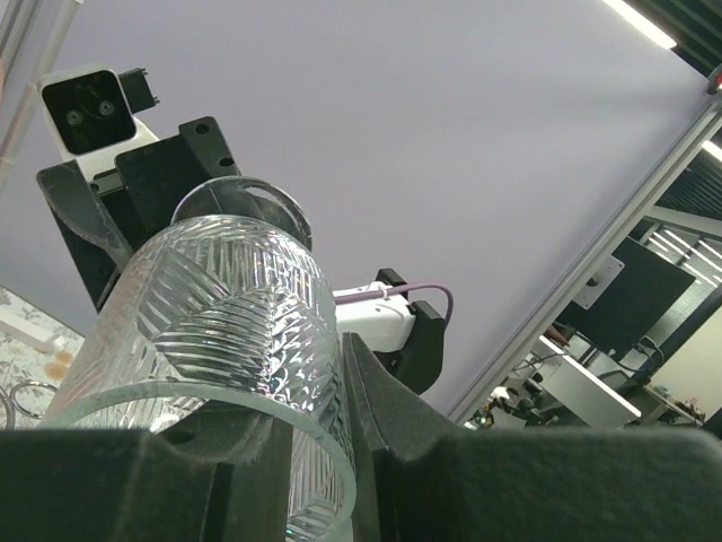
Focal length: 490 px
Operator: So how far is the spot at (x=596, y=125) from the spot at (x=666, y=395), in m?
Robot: The spot at (x=596, y=125) and the spot at (x=666, y=395) sit about 5.496 m from each other.
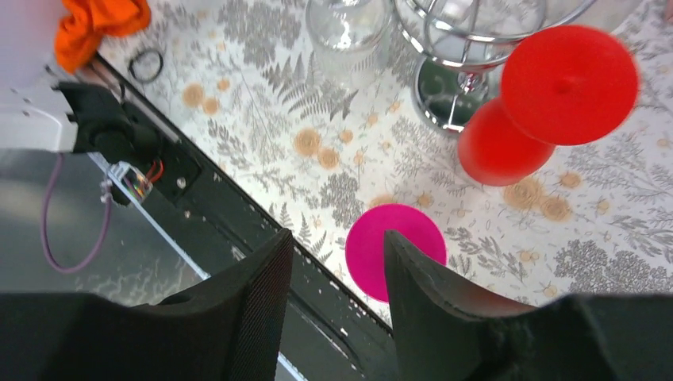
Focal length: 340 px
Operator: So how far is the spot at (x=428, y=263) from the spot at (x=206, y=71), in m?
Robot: The spot at (x=428, y=263) and the spot at (x=206, y=71) sit about 0.554 m from each other.
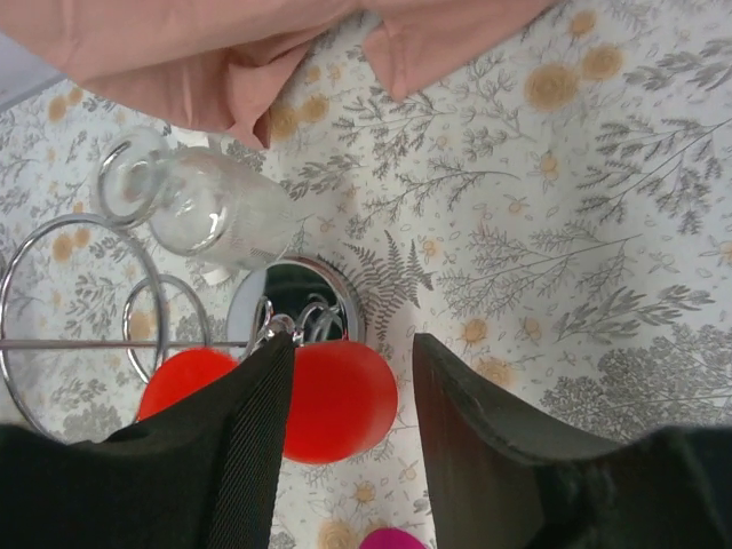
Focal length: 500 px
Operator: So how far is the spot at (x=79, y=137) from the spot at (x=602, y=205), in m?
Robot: The spot at (x=79, y=137) and the spot at (x=602, y=205) sit about 0.638 m from each other.
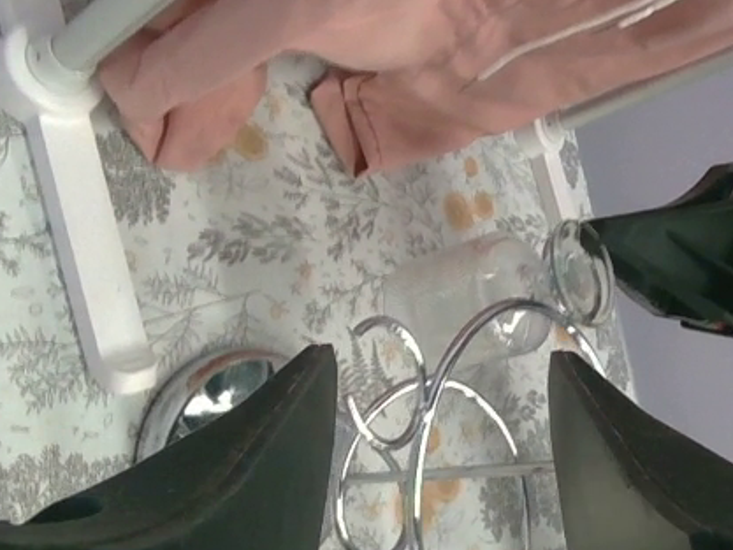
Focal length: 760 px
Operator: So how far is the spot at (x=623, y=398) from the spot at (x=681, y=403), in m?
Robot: The spot at (x=623, y=398) and the spot at (x=681, y=403) sit about 0.852 m from each other.
